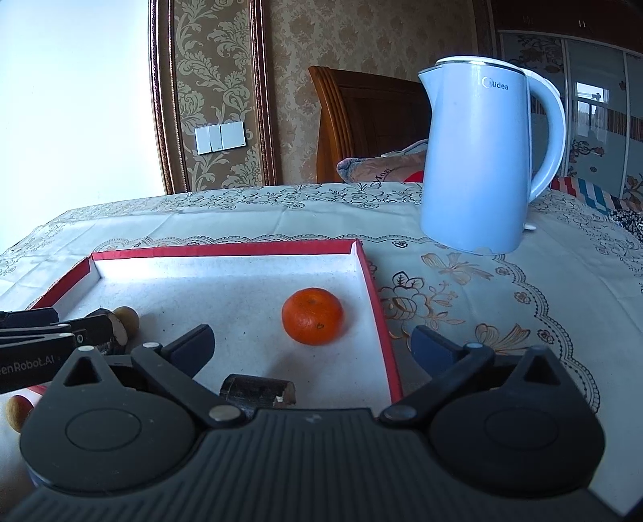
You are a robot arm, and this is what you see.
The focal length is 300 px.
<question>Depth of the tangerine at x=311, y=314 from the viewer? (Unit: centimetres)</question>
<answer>19.9 cm.</answer>
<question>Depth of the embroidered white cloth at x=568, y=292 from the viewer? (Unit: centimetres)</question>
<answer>22.8 cm.</answer>
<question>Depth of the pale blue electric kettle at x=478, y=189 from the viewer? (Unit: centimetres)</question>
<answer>30.0 cm.</answer>
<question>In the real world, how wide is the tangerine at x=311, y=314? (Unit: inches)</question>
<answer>1.7 in.</answer>
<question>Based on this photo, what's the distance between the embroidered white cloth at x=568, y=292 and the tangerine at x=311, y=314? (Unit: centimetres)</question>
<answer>27.2 cm.</answer>
